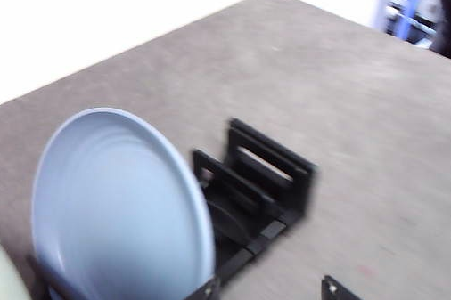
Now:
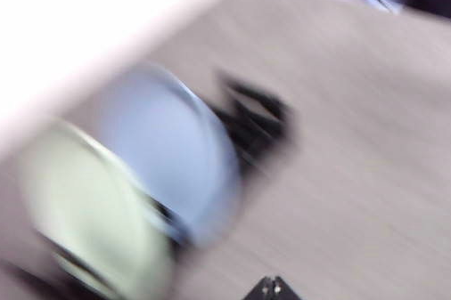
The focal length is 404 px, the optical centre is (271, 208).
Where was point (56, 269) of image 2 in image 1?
out of view
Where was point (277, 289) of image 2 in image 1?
on the gripper
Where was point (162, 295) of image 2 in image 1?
out of view
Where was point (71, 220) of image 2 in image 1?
out of view
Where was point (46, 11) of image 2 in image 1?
out of view
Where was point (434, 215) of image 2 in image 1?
out of view
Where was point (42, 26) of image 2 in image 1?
out of view
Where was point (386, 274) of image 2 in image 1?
out of view
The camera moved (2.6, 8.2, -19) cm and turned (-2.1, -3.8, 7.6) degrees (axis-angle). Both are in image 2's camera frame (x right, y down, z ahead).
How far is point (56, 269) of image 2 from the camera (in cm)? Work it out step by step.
Same point in image 1: out of view, so can't triangulate
Depth ≈ 53.9 cm
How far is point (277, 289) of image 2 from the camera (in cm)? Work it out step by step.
Same point in image 1: it moves with the camera, so can't triangulate
Depth ≈ 11.8 cm
